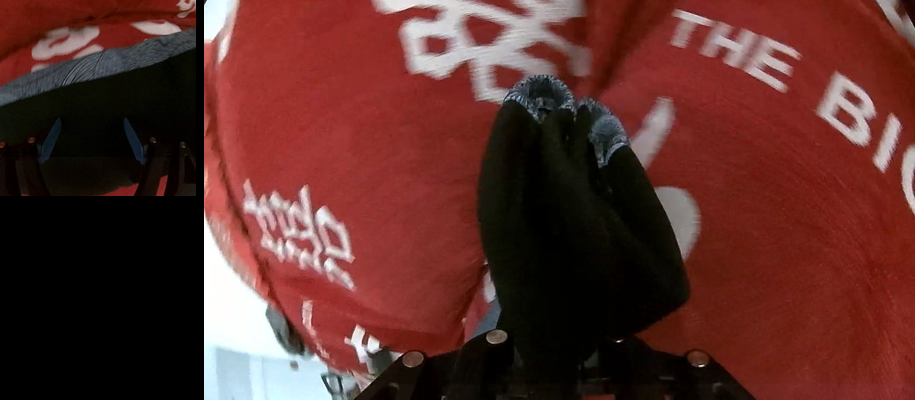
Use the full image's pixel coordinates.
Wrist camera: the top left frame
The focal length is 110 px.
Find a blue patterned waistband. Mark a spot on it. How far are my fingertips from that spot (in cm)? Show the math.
Where the fingertips would meet: at (91, 117), depth ≈ 13.1 cm
Blue patterned waistband: at (90, 69), depth ≈ 11.7 cm
Forward = object depth - fingertip depth = 11.7 - 13.1 = -1.4 cm
Right of the fingertips ≈ -0.1 cm
Down from the fingertips ≈ -5.6 cm
Distance = sqrt(forward^2 + right^2 + down^2) = sqrt((-1.4)^2 + (-0.1)^2 + (-5.6)^2) = 5.8 cm
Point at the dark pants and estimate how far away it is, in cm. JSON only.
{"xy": [108, 106], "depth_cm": 11.1}
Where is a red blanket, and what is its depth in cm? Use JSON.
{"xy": [37, 3], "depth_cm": 9.3}
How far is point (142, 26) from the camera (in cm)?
14.7
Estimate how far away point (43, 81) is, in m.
0.123
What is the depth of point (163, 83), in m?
0.106
